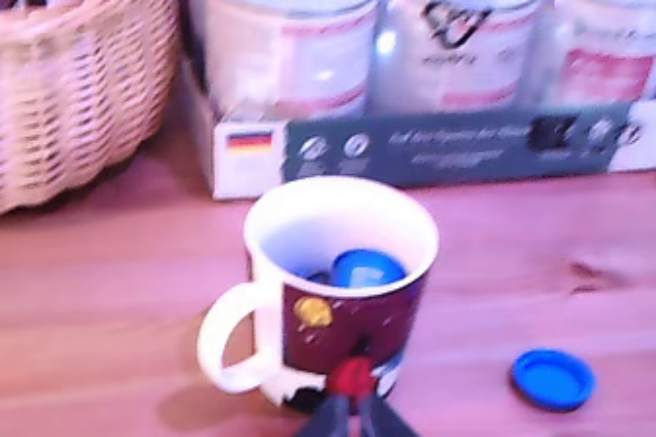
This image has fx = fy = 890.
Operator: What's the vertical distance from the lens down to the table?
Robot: It's 30.1 cm up.
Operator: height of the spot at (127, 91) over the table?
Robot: It's 6.2 cm up.
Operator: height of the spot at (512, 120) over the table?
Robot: It's 4.3 cm up.
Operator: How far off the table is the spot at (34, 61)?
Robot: Its height is 9.6 cm.
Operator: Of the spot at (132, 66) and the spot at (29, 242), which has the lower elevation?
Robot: The spot at (29, 242) is lower.
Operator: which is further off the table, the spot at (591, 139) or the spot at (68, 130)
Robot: It's the spot at (68, 130).
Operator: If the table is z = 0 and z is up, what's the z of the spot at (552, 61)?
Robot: It's 7.0 cm up.
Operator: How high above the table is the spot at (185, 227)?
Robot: It's 0.0 cm up.
